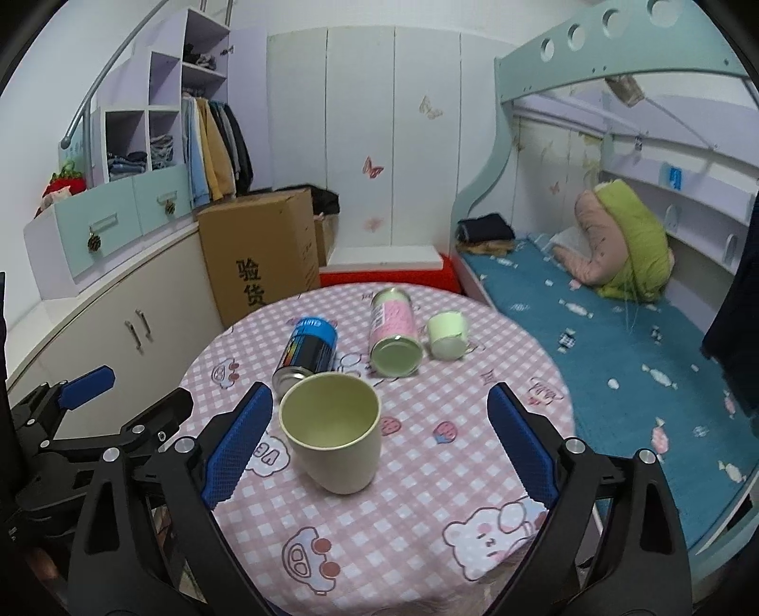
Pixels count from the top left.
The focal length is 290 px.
I need the width of the small cup. (Unit: inches)
2.2 in.
Along the viewing direction, how far away is the table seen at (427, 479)? (Unit: inches)
9.9 in.
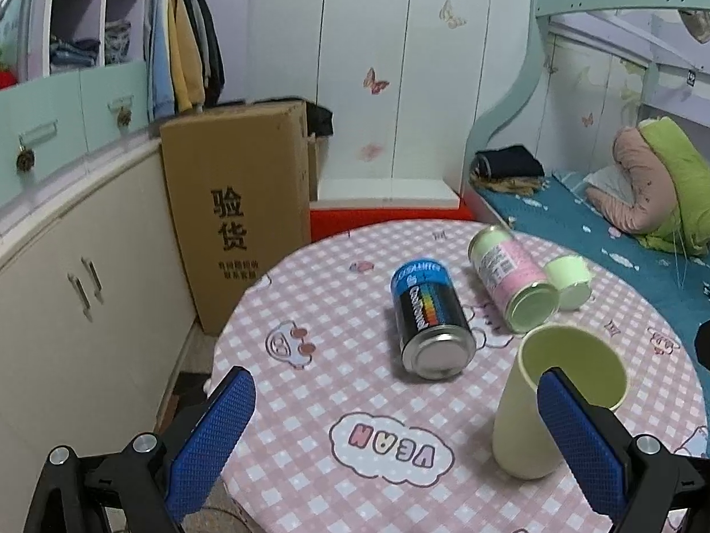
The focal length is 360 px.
I need the width of the blue can seen at (431, 326). (Unit: inches)
2.4 in.
Along the viewing direction, how far away is the blue can seen at (431, 326)? (Unit: inches)
11.3 in.
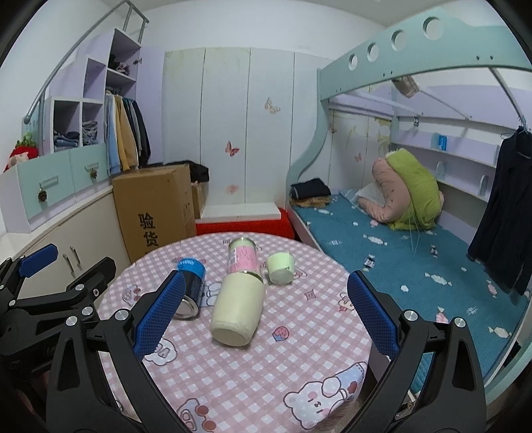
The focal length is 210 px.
I need the width of the small pale green cup. (Unit: inches)
2.2 in.
Along the viewing direction, how far away is the round pink checked table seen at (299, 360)? (Unit: inches)
9.7 in.
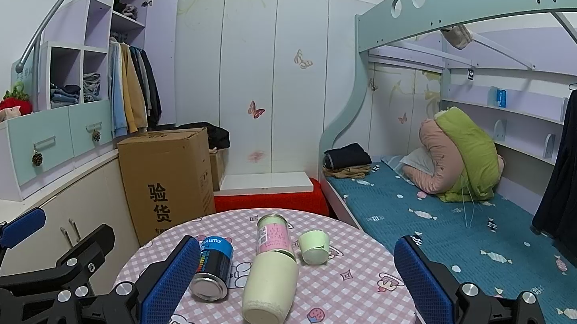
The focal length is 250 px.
I need the width of the small green cup. (Unit: inches)
2.2 in.
Along the viewing direction, how far away is the small green cup? (Unit: inches)
17.2 in.
